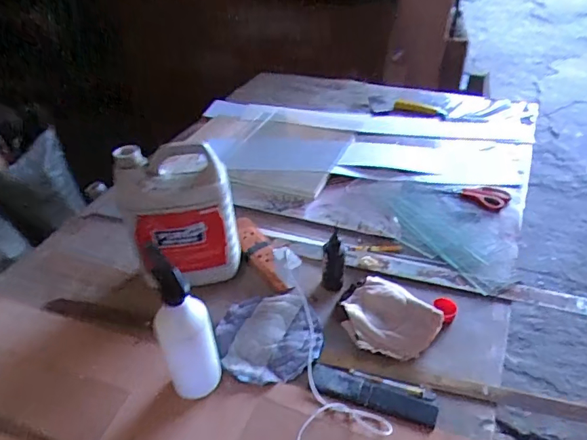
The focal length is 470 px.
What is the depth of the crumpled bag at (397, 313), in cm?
76.1
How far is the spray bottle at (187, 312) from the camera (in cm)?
62.6
